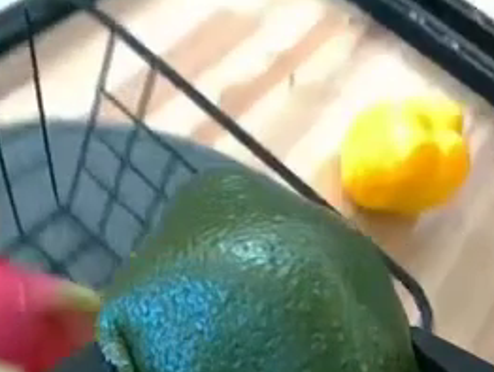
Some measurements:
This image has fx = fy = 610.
(1) Suppose the green fruit at (x=255, y=346) were placed in the yellow fruit at (x=406, y=161)'s spot. Would it appear smaller in the camera image than it does now?
Solution: Yes
(2) If the camera faces along -z, as in OpenGL, which would have the larger z coordinate, the yellow fruit at (x=406, y=161) or the green fruit at (x=255, y=346)?
Solution: The green fruit
(3) If the yellow fruit at (x=406, y=161) is going to bump into the green fruit at (x=255, y=346) by moving sideways, it has to move which way in the picture, left or right?
Solution: Left
(4) If the arm was aimed at the green fruit at (x=255, y=346) but stopped at the yellow fruit at (x=406, y=161), on which side of its target did it miss, right or left?
Solution: Right
